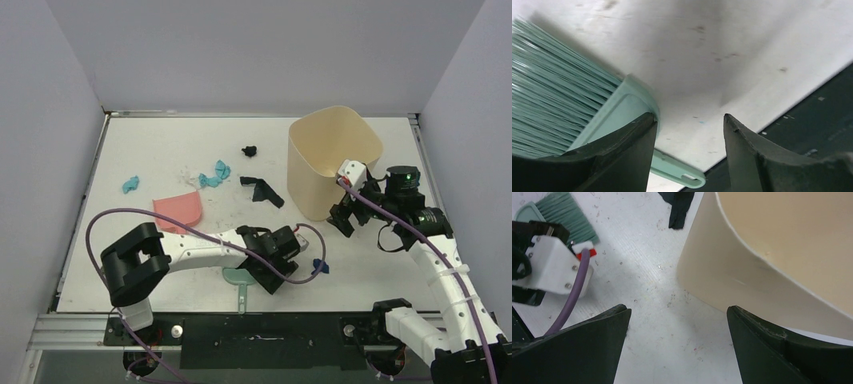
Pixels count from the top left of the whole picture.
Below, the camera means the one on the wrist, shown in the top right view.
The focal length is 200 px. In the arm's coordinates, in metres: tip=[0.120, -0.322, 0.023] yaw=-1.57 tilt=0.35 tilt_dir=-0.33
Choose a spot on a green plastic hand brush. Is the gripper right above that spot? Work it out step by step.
Green plastic hand brush: at (557, 96)
Spot straight below the gripper: (687, 107)
Offset right in the picture ≈ -0.092 m
Offset up in the picture ≈ 0.019 m
Picture right, in the arm's axes = (cos(yaw), sin(yaw)) = (cos(-1.57), sin(-1.57)) = (0.001, -1.000)
Picture up, in the arm's axes = (-sin(yaw), cos(yaw)) = (1.000, 0.001)
Move = offset right × picture right + offset up × picture up = -0.092 × (0.001, -1.000) + 0.019 × (1.000, 0.001) = (0.019, 0.092) m
Goal = tip + move = (0.120, -0.322) + (0.019, 0.092) = (0.139, -0.230) m
Length of the move = √(0.019² + 0.092²) = 0.094 m
Lined up (within 0.02 m)? 0.094 ≥ 0.02, so no
